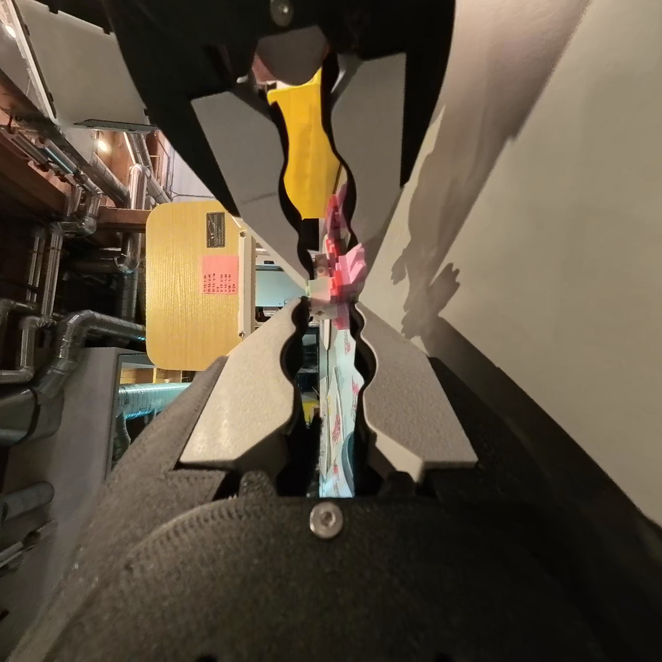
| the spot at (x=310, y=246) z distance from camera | 179.0 centimetres. |
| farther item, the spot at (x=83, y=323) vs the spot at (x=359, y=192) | The spot at (x=83, y=323). |
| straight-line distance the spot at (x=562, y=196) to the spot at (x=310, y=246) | 179.5 centimetres. |
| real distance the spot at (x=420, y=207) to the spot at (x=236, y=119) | 11.2 centimetres. |
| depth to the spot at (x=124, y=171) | 396.1 centimetres. |
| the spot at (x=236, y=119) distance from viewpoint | 9.2 centimetres. |
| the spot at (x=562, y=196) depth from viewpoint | 7.8 centimetres. |
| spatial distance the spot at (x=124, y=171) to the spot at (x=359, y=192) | 533.0 centimetres. |
